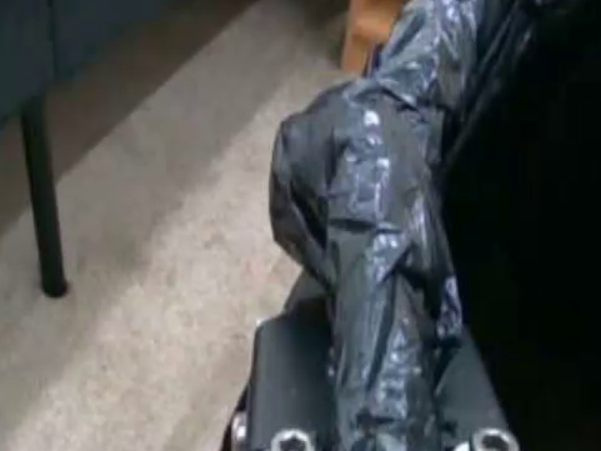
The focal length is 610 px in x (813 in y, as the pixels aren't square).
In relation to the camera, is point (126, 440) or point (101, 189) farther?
point (101, 189)

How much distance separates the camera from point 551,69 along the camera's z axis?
0.526 feet

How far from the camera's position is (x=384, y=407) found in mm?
87

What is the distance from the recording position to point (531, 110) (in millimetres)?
166

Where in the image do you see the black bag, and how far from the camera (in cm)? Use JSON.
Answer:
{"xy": [574, 174], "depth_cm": 18.5}

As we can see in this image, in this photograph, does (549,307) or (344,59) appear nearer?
(549,307)

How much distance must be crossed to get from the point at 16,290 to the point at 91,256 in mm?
88

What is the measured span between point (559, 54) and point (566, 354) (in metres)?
0.095

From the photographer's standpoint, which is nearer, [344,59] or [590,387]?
[590,387]

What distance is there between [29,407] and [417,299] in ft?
1.812

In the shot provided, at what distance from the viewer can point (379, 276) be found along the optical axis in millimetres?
98

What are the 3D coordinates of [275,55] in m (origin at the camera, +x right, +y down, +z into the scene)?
(-0.045, -0.225, 1.113)

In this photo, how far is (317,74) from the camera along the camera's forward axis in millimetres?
1097

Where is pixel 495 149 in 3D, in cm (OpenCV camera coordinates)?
(5.2, -1.5, 16.6)

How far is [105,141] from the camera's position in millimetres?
860

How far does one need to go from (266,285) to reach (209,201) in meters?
0.141

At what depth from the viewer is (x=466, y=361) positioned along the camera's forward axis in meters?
0.107

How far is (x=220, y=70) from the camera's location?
1.047m
